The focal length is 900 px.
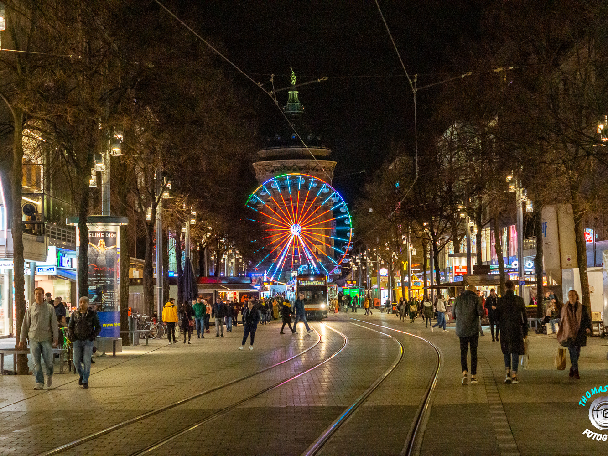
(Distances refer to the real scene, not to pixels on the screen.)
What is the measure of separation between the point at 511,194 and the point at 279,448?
29977 mm

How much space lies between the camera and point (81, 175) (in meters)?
22.3

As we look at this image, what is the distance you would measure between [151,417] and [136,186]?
69.6ft

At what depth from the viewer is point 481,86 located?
1366 inches

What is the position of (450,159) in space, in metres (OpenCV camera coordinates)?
(6.32, -2.95, 38.70)

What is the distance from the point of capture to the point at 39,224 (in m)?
24.8

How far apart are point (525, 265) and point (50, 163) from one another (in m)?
39.2

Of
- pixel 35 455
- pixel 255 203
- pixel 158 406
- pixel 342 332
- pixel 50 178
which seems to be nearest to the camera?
pixel 35 455

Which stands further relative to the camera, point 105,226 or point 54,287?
point 54,287

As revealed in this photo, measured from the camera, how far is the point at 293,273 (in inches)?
2918

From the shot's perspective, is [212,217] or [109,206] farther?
[212,217]

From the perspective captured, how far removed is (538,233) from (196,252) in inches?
1158

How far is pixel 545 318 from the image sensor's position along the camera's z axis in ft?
55.5

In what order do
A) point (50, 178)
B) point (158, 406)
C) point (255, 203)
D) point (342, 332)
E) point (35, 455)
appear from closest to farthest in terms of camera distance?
point (35, 455), point (158, 406), point (50, 178), point (342, 332), point (255, 203)

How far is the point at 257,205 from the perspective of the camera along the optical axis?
223 feet

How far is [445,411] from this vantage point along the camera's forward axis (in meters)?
11.9

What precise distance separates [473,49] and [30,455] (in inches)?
1111

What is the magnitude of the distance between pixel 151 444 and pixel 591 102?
45.8ft

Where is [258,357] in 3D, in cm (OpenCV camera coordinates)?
(-121, 342, 2378)

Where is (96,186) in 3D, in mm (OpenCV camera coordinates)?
(-7084, -1421, 30628)

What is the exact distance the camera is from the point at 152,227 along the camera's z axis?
3277 centimetres

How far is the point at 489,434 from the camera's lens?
9832mm

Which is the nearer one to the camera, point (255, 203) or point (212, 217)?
point (212, 217)
